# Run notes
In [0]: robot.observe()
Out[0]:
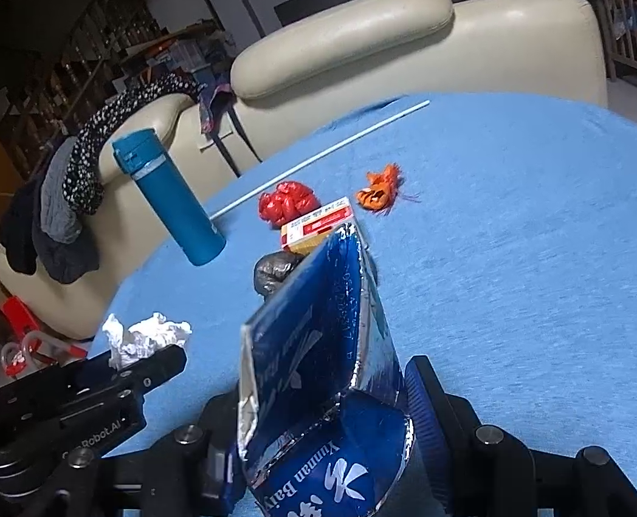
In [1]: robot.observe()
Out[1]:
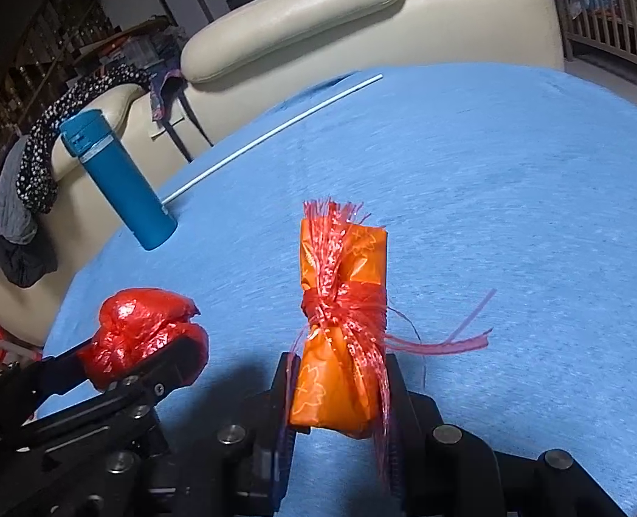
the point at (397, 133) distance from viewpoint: 0.46 meters
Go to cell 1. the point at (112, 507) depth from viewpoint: 0.05 meters
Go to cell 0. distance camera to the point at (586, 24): 0.53 meters
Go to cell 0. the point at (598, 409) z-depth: 0.17 meters
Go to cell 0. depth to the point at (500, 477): 0.06 meters
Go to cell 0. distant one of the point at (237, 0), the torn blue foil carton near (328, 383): The point at (237, 0)
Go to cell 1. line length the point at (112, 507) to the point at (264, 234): 0.36 meters
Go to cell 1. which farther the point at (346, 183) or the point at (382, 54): The point at (382, 54)
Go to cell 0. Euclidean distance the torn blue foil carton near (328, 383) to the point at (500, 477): 0.05 meters
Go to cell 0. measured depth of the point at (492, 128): 0.50 meters
